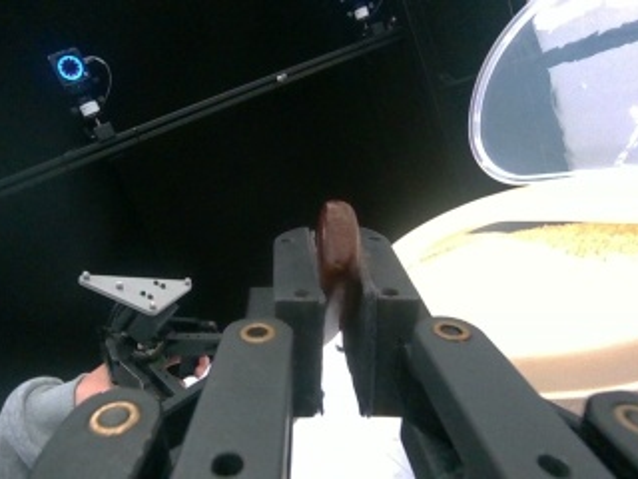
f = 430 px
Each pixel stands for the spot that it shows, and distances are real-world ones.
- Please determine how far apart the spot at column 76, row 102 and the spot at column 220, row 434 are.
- 1.210 m.
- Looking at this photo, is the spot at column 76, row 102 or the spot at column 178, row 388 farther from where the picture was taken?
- The spot at column 76, row 102.
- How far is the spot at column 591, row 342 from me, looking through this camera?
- 0.166 m.
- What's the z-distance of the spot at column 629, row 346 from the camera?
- 0.163 m.
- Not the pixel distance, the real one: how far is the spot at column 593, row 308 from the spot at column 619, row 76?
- 0.162 m.
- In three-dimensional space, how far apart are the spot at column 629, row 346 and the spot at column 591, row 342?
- 0.012 m.
